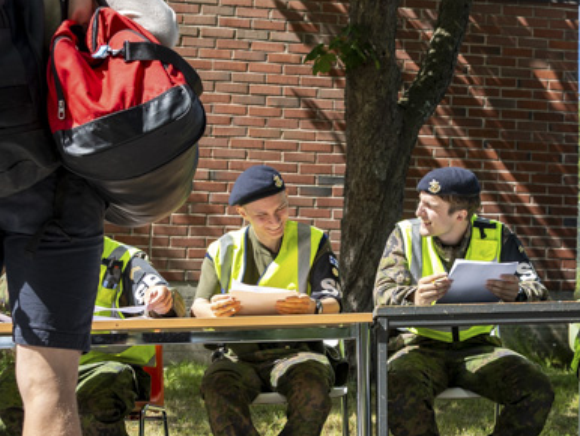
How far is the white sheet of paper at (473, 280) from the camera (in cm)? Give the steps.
Edge pixels: (438, 302), (517, 262)
Real span: about 33.6 cm
Apparent span = sqrt((517 - 438)^2 + (302 - 262)^2) = 89 px
Focal length: about 1060 px
Distance = focal length * real span / apparent span = 1060 * 33.6 / 89 = 400.2 cm
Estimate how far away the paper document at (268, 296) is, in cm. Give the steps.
Edge pixels: (231, 285), (299, 294)
Real span: about 26.7 cm
Apparent span = sqrt((299 - 231)^2 + (294 - 285)^2) = 69 px
Distance = focal length * real span / apparent span = 1060 * 26.7 / 69 = 410.2 cm
